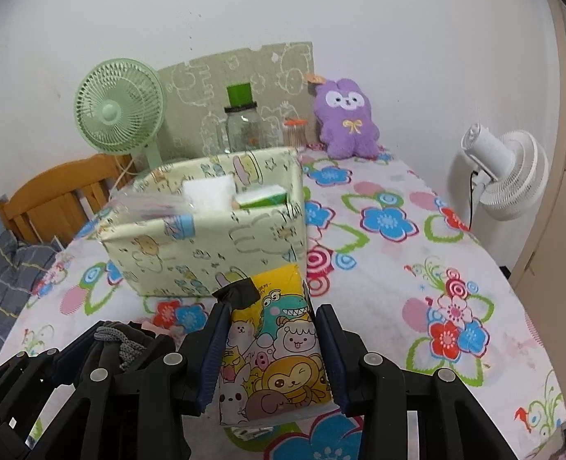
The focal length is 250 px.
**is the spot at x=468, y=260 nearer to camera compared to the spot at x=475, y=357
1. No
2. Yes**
1

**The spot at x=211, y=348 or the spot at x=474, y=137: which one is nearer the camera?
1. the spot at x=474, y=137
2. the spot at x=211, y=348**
2

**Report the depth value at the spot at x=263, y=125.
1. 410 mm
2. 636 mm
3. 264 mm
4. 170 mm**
2

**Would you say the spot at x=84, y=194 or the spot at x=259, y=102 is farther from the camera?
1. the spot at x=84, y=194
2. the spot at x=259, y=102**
1

